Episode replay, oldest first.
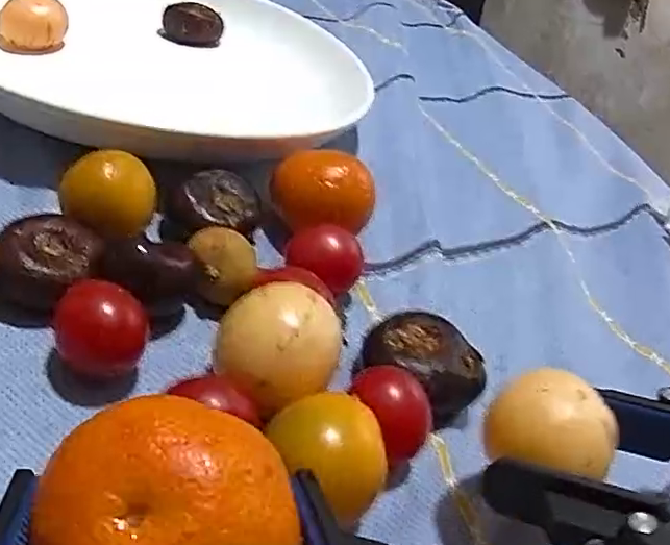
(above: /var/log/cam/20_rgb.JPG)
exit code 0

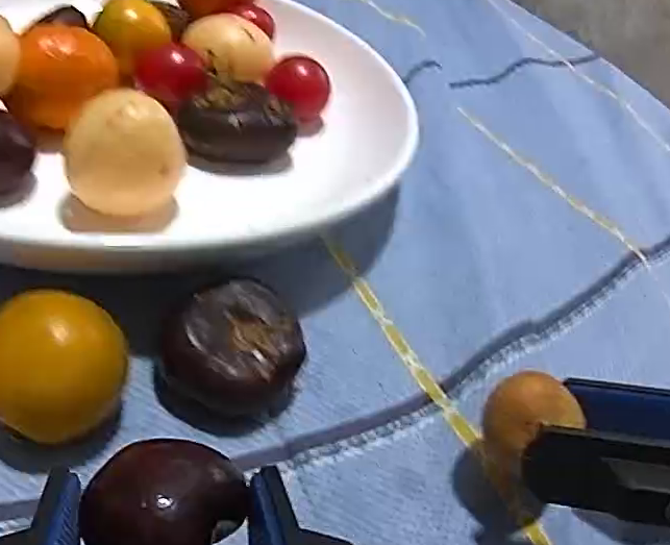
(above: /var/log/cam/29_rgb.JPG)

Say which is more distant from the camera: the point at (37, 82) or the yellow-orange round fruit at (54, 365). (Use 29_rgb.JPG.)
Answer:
It would be the point at (37, 82).
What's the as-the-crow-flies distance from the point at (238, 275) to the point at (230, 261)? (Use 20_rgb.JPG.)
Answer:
I get 0.2 in.
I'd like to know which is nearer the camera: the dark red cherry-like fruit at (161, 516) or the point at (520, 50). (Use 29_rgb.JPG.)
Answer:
The dark red cherry-like fruit at (161, 516) is closer to the camera.
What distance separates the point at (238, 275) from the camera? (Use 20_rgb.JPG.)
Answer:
Somewhere near 8.9 in.
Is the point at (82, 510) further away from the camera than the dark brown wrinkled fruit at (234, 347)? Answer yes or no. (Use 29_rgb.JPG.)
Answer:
no
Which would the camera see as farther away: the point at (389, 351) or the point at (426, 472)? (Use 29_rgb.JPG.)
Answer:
The point at (389, 351) is further.
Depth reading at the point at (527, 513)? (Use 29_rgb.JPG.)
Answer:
Close to 6.7 in.
